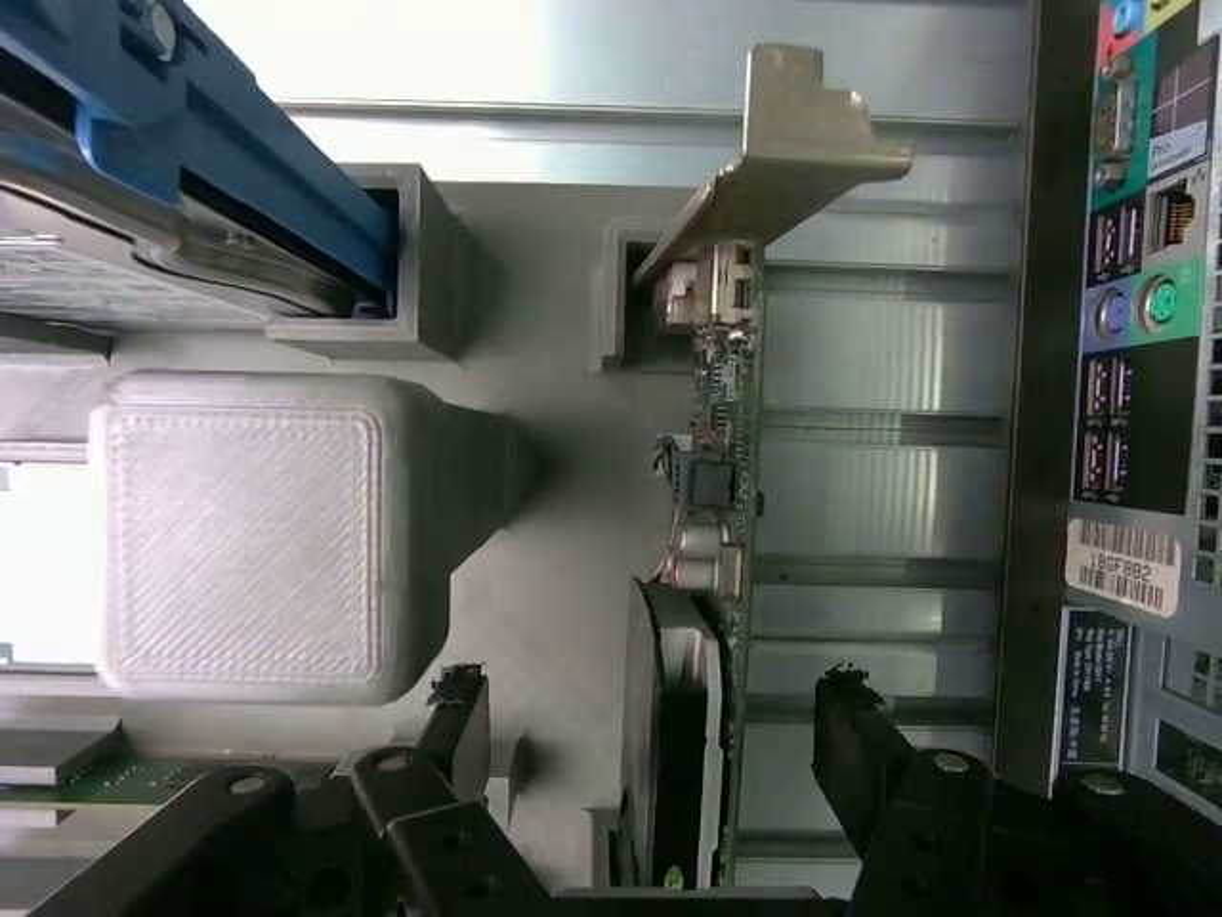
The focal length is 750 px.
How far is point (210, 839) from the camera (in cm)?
8.1
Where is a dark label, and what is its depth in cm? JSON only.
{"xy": [1093, 690], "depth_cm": 19.4}
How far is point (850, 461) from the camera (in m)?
0.207
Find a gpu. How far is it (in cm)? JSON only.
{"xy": [716, 440], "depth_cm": 14.3}
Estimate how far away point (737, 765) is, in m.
0.131
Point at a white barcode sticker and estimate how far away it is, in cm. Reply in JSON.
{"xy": [1125, 566], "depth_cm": 17.1}
